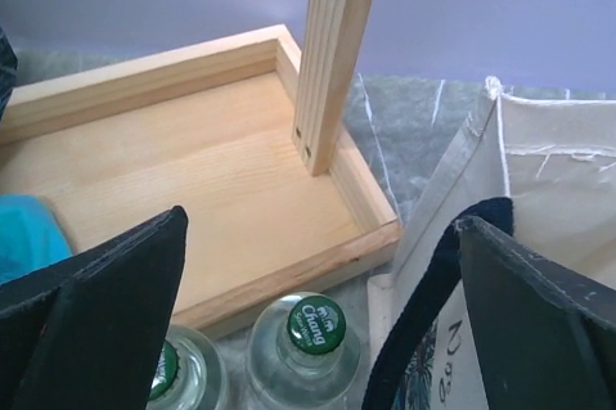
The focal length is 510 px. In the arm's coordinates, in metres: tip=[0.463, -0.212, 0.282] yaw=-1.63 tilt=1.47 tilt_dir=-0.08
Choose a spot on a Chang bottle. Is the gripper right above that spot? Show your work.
Chang bottle: at (301, 351)
Spot straight below the gripper: (288, 317)
Offset right in the picture ≈ 0.007 m
Offset up in the picture ≈ -0.014 m
Picture right, in the arm's axes = (cos(yaw), sin(yaw)) = (cos(-1.63), sin(-1.63)) = (-0.059, -0.998)
Picture up, in the arm's axes = (-sin(yaw), cos(yaw)) = (0.998, -0.059)
Move = offset right * picture right + offset up * picture up = 0.007 * (-0.059, -0.998) + (-0.014) * (0.998, -0.059) = (-0.014, -0.006) m
New position = tip + move = (0.463, -0.212) + (-0.014, -0.006) = (0.449, -0.218) m
Length of the move = sqrt((-0.014)^2 + (-0.006)^2) = 0.015 m
Lined up (within 0.02 m)? 0.015 < 0.02, so yes
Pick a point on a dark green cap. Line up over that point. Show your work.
Dark green cap: at (315, 323)
Spot straight below the gripper: (288, 317)
Offset right in the picture ≈ 0.012 m
Offset up in the picture ≈ -0.002 m
Picture right, in the arm's axes = (cos(yaw), sin(yaw)) = (cos(-1.63), sin(-1.63)) = (-0.059, -0.998)
Picture up, in the arm's axes = (-sin(yaw), cos(yaw)) = (0.998, -0.059)
Move = offset right * picture right + offset up * picture up = 0.012 * (-0.059, -0.998) + (-0.002) * (0.998, -0.059) = (-0.003, -0.012) m
New position = tip + move = (0.463, -0.212) + (-0.003, -0.012) = (0.460, -0.224) m
Length of the move = sqrt((-0.003)^2 + (-0.012)^2) = 0.012 m
Lined up before moving (within 0.02 m)? 0.012 < 0.02, so yes
